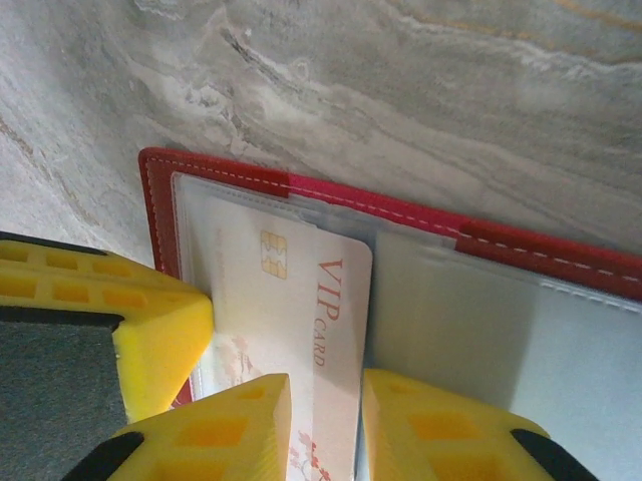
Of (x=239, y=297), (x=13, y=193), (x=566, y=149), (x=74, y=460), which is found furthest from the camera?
(x=13, y=193)

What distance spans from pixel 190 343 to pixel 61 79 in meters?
0.112

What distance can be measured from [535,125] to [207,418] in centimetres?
7.6

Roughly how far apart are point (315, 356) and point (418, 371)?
0.091 ft

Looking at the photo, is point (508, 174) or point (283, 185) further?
point (283, 185)

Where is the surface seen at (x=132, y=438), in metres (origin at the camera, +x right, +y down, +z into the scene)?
(-0.031, 0.032, 0.063)

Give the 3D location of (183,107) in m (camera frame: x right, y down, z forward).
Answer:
(-0.039, -0.038, 0.110)

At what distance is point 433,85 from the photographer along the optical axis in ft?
0.227

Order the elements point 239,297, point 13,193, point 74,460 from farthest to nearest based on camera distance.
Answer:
point 13,193 > point 239,297 > point 74,460

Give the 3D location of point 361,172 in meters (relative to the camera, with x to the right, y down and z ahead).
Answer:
(0.008, -0.015, 0.084)

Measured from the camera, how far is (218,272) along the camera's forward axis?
0.116 m

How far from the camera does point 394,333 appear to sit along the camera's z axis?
0.281 ft

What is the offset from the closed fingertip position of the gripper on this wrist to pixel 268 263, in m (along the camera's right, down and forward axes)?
(-0.015, -0.030, 0.008)

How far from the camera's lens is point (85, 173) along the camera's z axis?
0.523 feet

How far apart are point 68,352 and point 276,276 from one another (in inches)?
1.88

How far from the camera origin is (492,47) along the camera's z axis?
62 millimetres

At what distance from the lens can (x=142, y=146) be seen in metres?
0.129

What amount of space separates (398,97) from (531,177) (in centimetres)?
2.8

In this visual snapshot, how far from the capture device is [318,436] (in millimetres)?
111

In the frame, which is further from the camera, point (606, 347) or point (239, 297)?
point (239, 297)

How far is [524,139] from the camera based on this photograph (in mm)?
64

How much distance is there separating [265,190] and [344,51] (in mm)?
38

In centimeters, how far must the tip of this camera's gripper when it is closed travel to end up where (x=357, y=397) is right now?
0.9

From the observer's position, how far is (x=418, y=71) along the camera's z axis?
7.0cm

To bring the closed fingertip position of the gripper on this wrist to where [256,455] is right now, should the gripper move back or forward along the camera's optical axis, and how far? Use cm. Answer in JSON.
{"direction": "back", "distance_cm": 3.5}

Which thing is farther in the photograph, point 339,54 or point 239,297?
point 239,297

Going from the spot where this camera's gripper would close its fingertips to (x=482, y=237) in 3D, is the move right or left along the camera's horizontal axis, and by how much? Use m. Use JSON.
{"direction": "right", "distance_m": 0.028}
